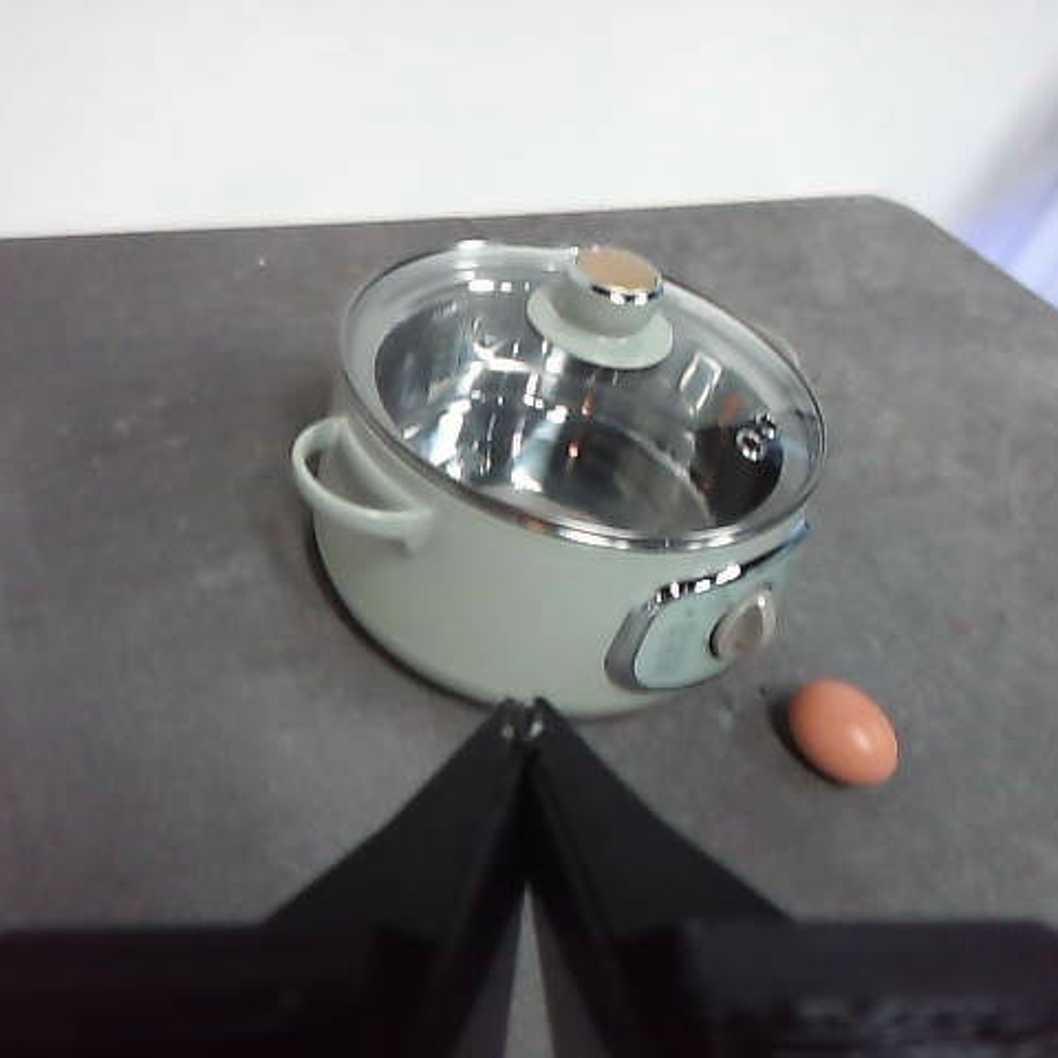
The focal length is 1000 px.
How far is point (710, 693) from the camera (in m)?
0.534
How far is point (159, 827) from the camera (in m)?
0.417
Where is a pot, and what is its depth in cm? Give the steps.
Location: (532, 585)
Endpoints: (337, 392), (785, 566)
Size in pixels = √((785 − 337)² + (566 − 392)²) = 481 px
True size ≈ 21.1 cm
Distance = focal length × true size / size in pixels = 1000 × 21.1 / 481 = 43.9 cm
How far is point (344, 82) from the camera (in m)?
0.751
